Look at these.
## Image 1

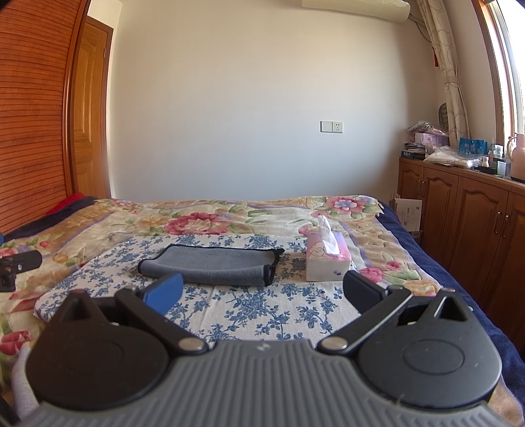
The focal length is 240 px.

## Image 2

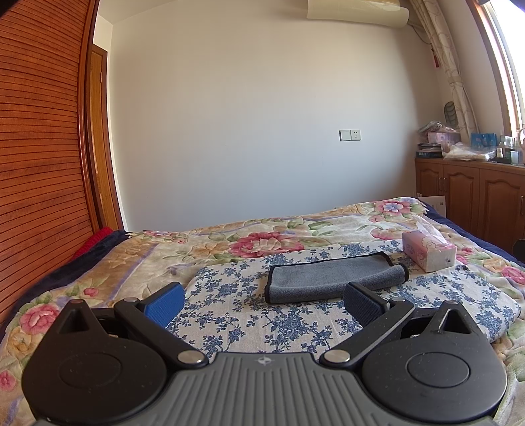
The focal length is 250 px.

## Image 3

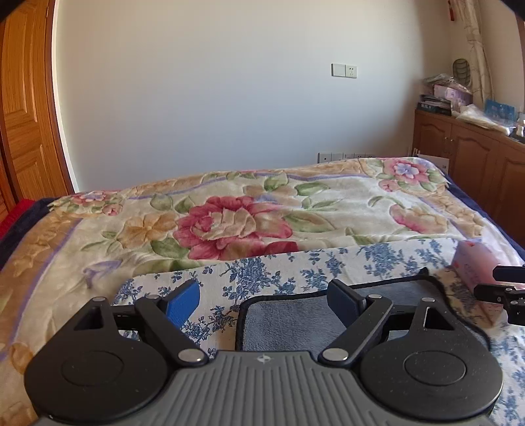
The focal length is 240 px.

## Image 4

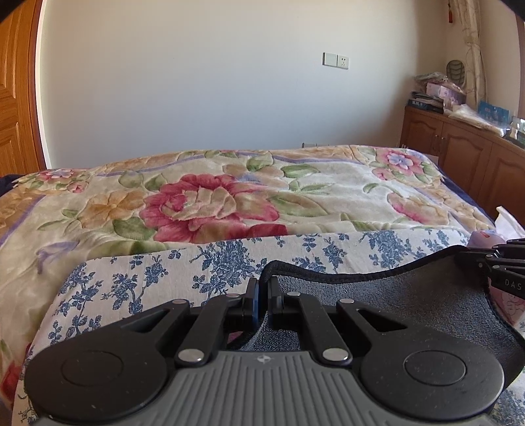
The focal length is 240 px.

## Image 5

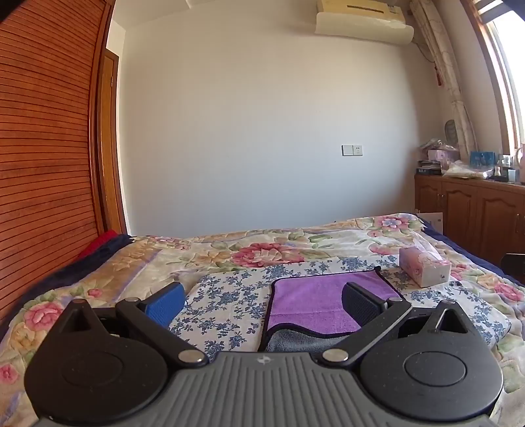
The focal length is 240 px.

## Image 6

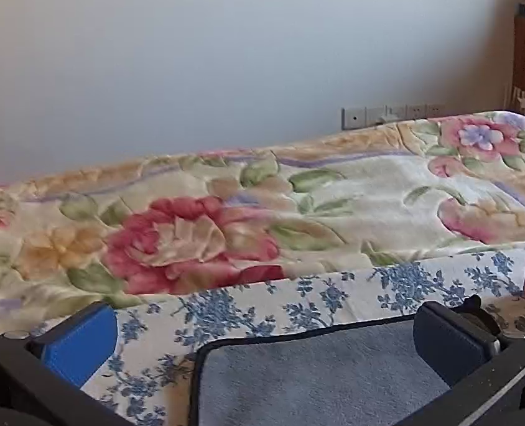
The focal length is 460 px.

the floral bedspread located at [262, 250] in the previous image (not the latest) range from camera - 0.9 metres.
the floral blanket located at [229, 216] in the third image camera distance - 0.6 metres.
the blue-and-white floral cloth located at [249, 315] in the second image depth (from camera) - 0.4 metres.
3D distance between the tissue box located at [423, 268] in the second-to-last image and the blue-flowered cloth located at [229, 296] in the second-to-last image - 0.5 metres.
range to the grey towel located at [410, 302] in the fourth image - 0.2 metres.
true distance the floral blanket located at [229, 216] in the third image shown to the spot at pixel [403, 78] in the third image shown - 1.6 metres.
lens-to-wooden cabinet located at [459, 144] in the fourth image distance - 1.0 metres.
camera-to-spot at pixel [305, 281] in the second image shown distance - 0.5 metres.
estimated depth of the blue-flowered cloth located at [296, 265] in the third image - 0.4 metres.
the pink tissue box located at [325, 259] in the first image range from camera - 0.5 metres.
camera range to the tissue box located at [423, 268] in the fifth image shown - 0.5 metres.
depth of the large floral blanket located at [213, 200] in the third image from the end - 0.5 metres.
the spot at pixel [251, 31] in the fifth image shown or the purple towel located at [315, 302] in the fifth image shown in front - The purple towel located at [315, 302] in the fifth image shown.
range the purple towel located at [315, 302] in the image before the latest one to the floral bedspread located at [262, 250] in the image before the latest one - 0.5 metres.
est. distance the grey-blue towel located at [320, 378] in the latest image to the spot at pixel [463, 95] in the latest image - 1.6 metres.
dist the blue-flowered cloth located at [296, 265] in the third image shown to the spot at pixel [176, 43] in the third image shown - 1.4 metres.
